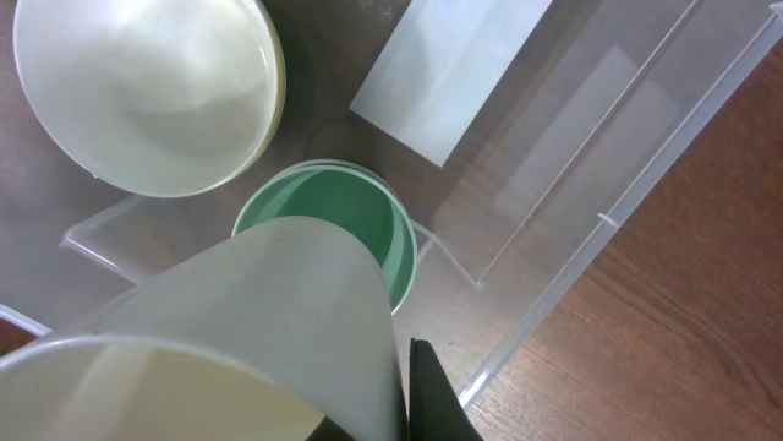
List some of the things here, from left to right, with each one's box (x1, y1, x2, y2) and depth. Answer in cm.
- white bowl: [13, 0, 285, 197], 22.9 cm
- clear acrylic tray: [62, 0, 783, 405], 25.9 cm
- white paper: [351, 0, 551, 165], 25.0 cm

